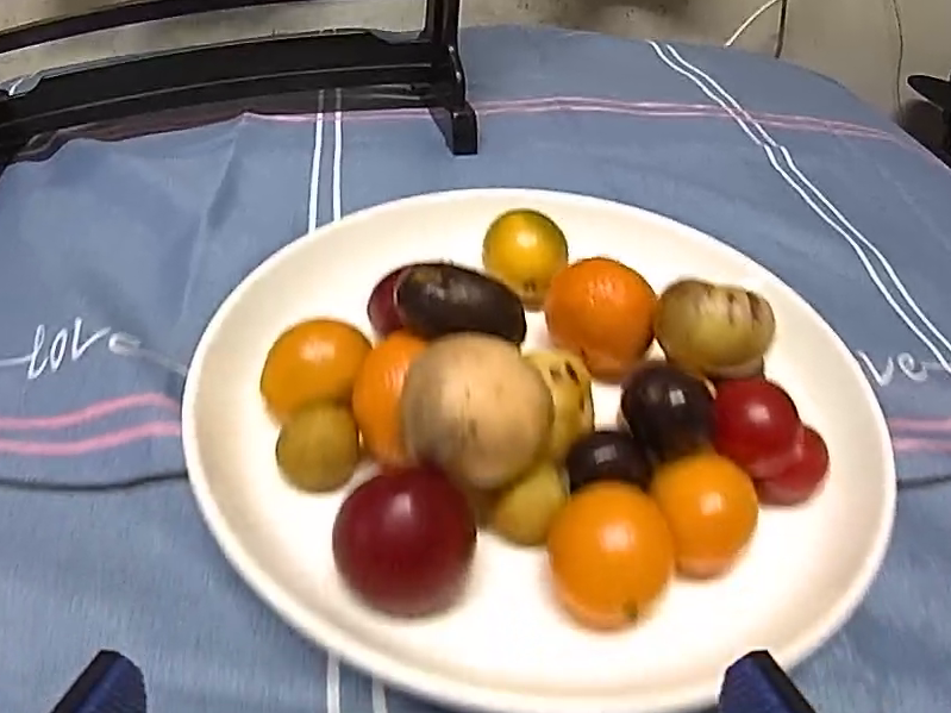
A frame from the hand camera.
The dark purple fruit at pixel (664, 406) has a depth from the camera of 21 cm.
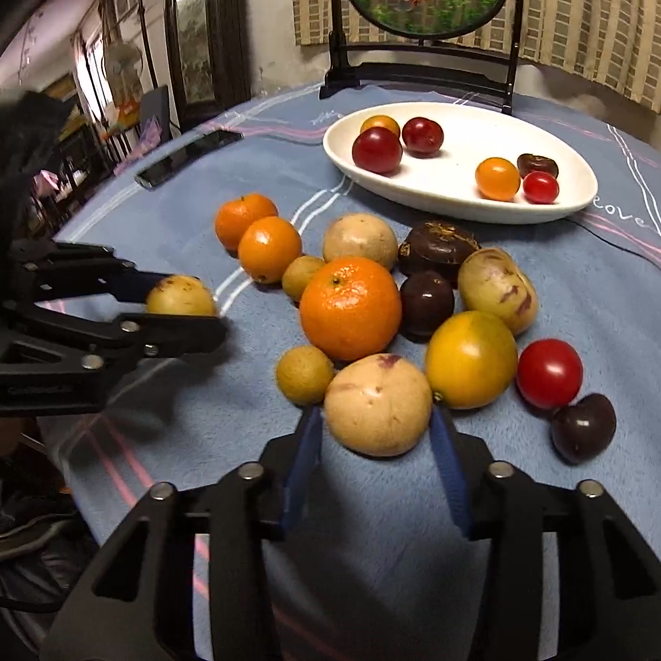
The yellow fruit at pixel (472, 352) has a depth from the camera of 11 cm.
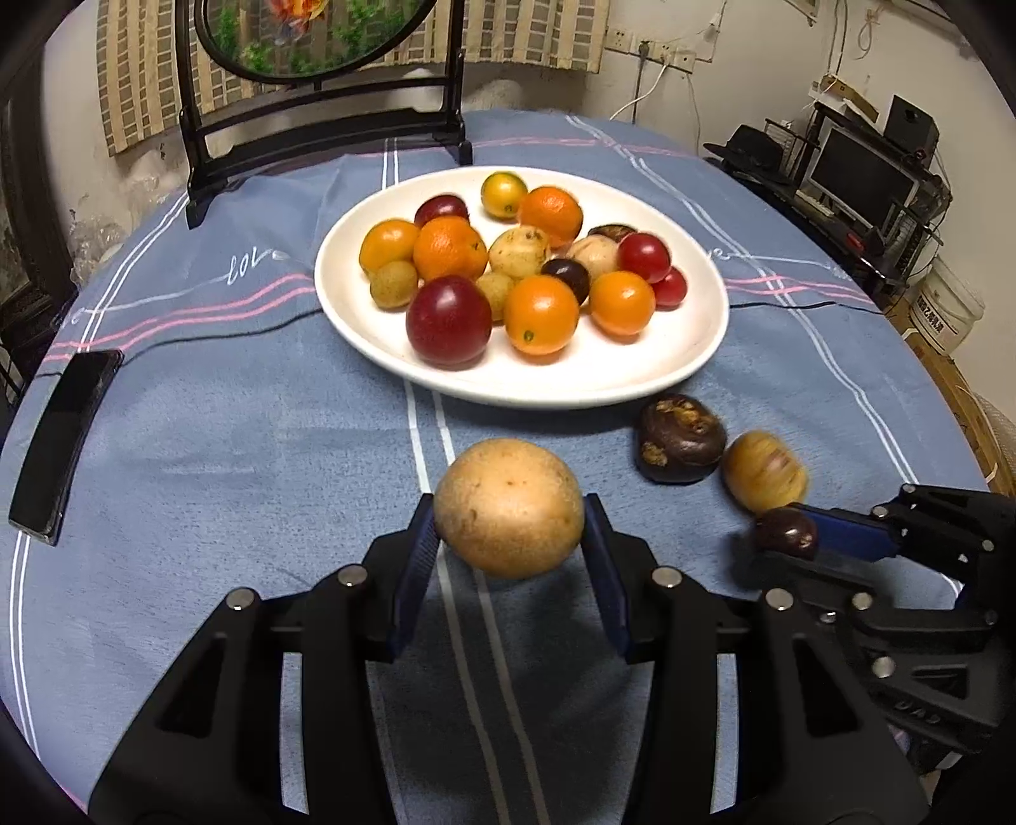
The wrinkled dark brown fruit at pixel (679, 436) has a depth from the camera of 16 cm.
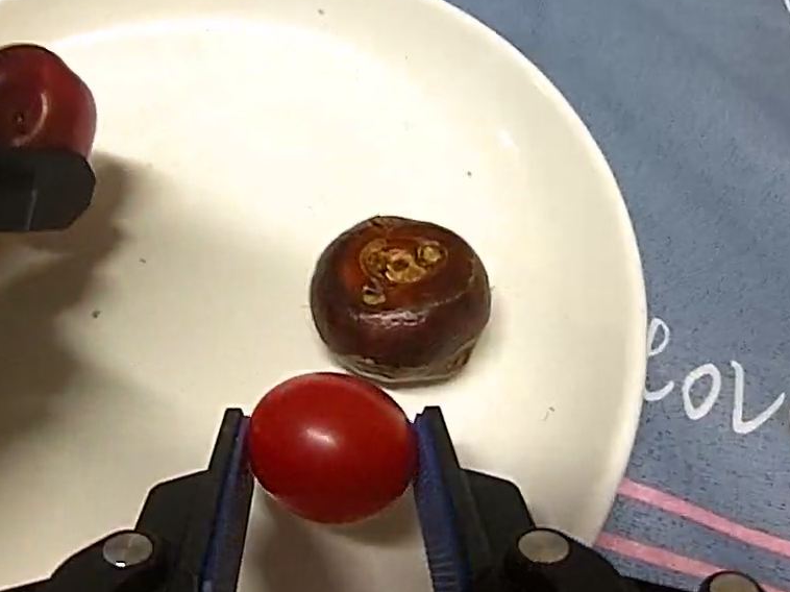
The small red tomato at pixel (331, 448) has a depth from the camera of 10 cm.
